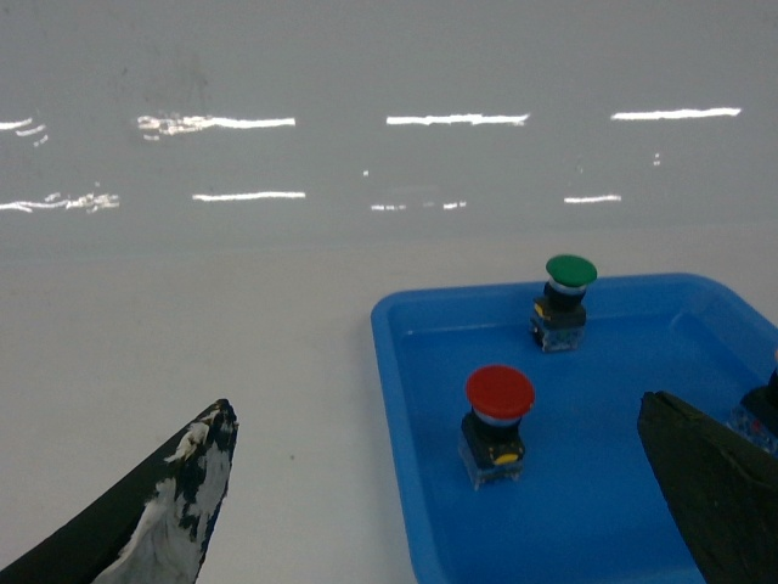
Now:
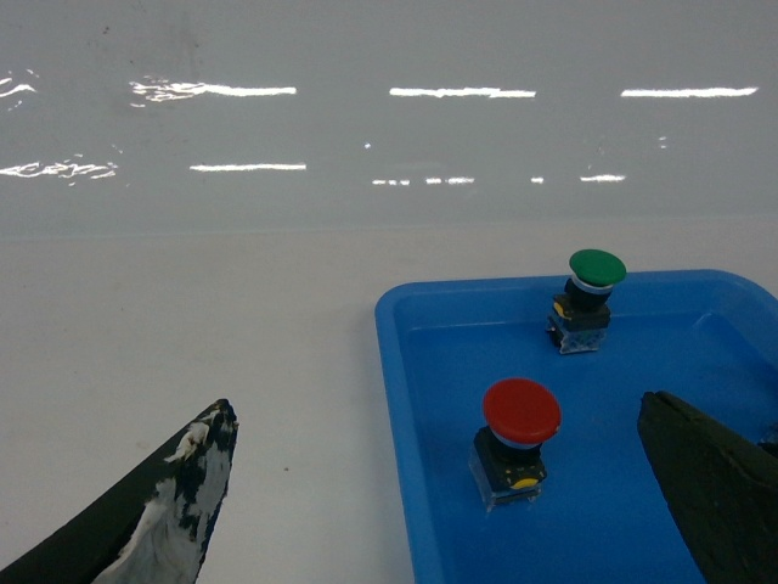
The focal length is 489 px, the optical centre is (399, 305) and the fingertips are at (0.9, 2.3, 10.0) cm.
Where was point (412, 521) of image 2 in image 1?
[407, 502]
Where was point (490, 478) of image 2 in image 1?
[475, 457]
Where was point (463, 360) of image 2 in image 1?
[453, 359]
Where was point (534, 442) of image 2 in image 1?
[511, 418]
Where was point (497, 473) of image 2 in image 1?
[481, 451]
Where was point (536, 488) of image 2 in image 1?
[518, 465]
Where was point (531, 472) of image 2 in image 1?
[512, 449]
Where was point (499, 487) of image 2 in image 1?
[483, 464]
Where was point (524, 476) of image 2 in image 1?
[505, 452]
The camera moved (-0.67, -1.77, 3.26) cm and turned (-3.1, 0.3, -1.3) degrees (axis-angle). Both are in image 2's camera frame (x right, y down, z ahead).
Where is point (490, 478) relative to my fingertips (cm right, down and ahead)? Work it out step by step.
Match in image 1: (475, 457)
Lens distortion: small
Corrected for the turn = (475, 457) rotated by (3.1, -0.3, 1.3) degrees = (468, 430)
Shift in y = 430 - 478 = -48 px
Pixels from centre = 430 - 305 = 125 px
Depth = (focal length × move down - pixels from centre × move ahead) / shift = (489 × (-1.77) - 125 × 3.26) / (-48) = (-865.53 - 407.5) / (-48) = -1273.03 / (-48) = 26.5 cm
Right of the camera = (x - centre x) × depth / focal length = (490 - 399) × 26.5 / 489 = 4.9 cm
Down from the camera = (y - centre y) × depth / focal length = (478 - 305) × 26.5 / 489 = 9.4 cm
From the fingertips = (right, down, depth) - fingertips = (4.9, 9.4, 26.5) - (0.9, 2.3, 10.0) = (4.0, 7.1, 16.5) cm
Would the fingertips close on that exact spot? no
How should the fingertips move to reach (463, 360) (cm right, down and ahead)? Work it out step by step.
Match in image 1: (453, 359)
Lens distortion: small
Corrected for the turn = (453, 359) rotated by (3.1, -0.3, 1.3) degrees = (449, 334)
Shift in y = 334 - 360 = -26 px
Pixels from centre = 334 - 305 = 29 px
Depth = (focal length × move down - pixels from centre × move ahead) / shift = (489 × (-1.77) - 29 × 3.26) / (-26) = (-865.53 - 94.54) / (-26) = -960.07 / (-26) = 36.9 cm
Right of the camera = (x - centre x) × depth / focal length = (463 - 399) × 36.9 / 489 = 4.8 cm
Down from the camera = (y - centre y) × depth / focal length = (360 - 305) × 36.9 / 489 = 4.2 cm
From the fingertips = (right, down, depth) - fingertips = (4.8, 4.2, 36.9) - (0.9, 2.3, 10.0) = (3.9, 1.9, 26.9) cm
Would the fingertips close on that exact spot? no
